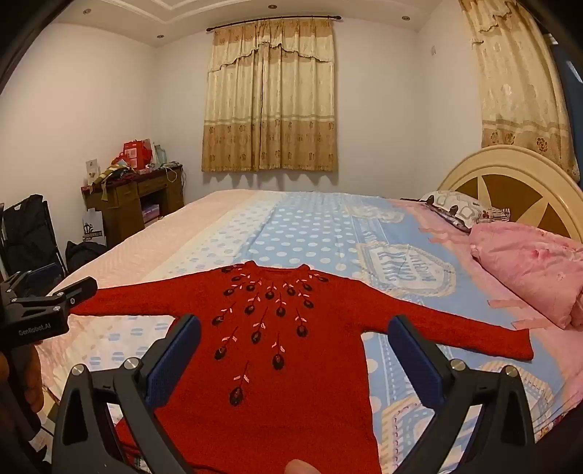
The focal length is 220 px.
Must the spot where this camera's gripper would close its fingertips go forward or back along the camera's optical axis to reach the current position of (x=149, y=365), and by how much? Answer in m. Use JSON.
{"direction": "back", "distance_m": 0.065}

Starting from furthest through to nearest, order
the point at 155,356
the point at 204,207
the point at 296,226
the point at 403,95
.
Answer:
the point at 403,95, the point at 204,207, the point at 296,226, the point at 155,356

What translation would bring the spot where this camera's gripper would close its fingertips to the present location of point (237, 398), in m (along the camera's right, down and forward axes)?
(-0.083, 0.177, 0.136)

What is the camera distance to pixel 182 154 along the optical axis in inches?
93.00

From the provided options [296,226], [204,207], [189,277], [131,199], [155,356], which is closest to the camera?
[155,356]

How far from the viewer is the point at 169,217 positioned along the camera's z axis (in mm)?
1013

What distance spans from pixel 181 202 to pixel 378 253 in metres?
2.529

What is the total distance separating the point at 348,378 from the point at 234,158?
8.065 feet

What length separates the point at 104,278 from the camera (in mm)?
491

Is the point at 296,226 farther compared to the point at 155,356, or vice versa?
the point at 296,226

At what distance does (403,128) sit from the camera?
1.974 meters

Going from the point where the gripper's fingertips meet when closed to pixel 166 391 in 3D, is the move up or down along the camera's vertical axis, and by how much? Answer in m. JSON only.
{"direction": "down", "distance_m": 0.021}

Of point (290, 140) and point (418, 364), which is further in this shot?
point (290, 140)

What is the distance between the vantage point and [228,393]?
27.1 cm

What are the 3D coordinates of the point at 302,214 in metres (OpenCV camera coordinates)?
(0.037, -0.169, 1.047)

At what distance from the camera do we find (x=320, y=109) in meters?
1.992

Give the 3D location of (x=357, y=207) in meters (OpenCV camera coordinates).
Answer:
(0.360, -0.248, 1.223)

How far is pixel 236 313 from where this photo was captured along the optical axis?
17.04 inches

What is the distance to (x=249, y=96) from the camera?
196.7cm

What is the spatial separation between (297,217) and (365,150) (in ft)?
5.401

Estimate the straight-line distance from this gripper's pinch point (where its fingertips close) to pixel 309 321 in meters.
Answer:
0.304

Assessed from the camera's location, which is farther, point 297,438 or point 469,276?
point 469,276

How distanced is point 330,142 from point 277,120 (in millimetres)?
604

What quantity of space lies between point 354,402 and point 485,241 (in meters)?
0.745

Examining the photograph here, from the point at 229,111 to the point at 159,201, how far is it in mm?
1290

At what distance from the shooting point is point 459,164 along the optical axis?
1303mm

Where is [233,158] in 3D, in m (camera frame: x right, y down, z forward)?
(-0.677, -1.035, 2.283)
